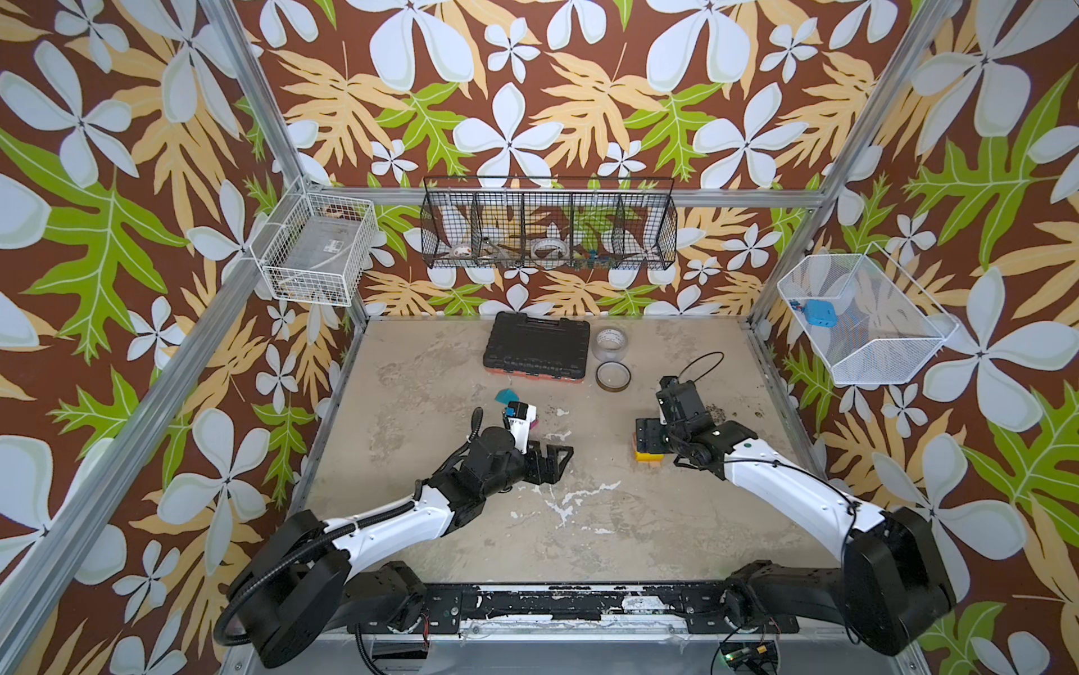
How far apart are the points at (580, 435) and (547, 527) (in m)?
0.229
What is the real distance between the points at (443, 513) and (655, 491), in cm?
51.8
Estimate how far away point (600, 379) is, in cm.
107.1
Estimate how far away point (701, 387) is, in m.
1.077
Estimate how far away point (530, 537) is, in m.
0.845
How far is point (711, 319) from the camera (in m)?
1.263
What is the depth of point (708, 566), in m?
0.811
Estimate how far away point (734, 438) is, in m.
0.603
